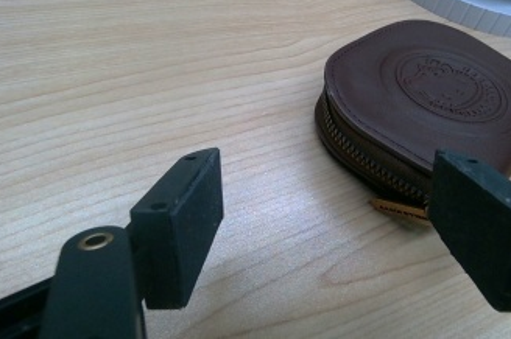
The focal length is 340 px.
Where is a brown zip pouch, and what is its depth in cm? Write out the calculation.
Pixel: (426, 92)
Endpoints: (332, 56), (486, 162)
Apparent span = sqrt((486 - 332)^2 + (162 - 56)^2) = 187 px
Physical span: about 7.3 cm
Distance from the camera = focal length * physical span / apparent span = 340 * 7.3 / 187 = 13.3 cm
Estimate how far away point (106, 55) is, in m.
0.17
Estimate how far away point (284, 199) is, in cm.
13.6
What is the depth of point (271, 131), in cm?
15.7
